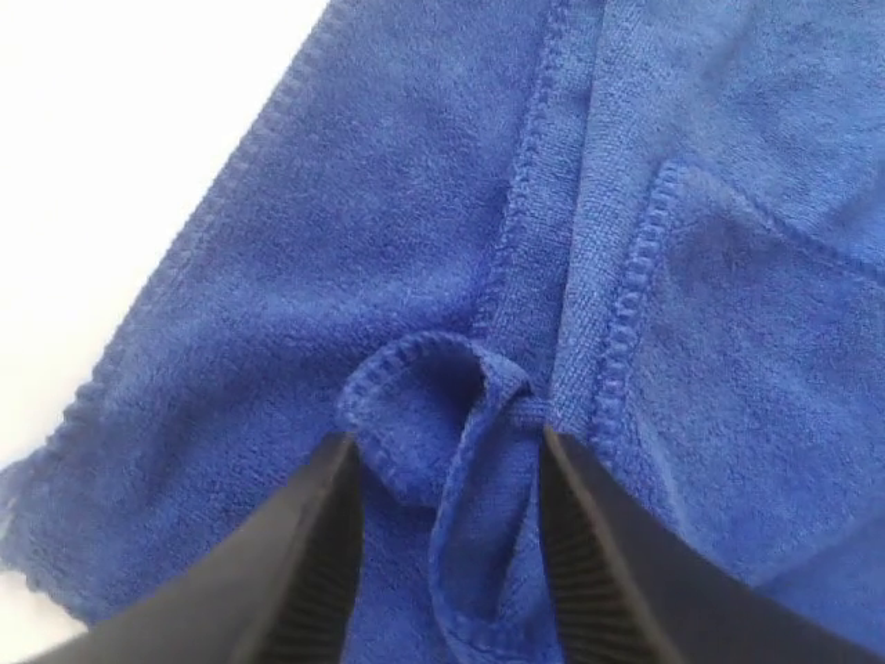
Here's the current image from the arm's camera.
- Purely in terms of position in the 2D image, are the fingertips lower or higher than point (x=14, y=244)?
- In the 2D image, the fingertips appear lower than point (x=14, y=244).
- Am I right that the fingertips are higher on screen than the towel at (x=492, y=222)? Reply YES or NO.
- NO.
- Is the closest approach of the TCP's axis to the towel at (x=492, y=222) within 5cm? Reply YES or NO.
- YES.
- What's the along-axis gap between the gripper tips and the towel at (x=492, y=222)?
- Around 6.7cm to go.
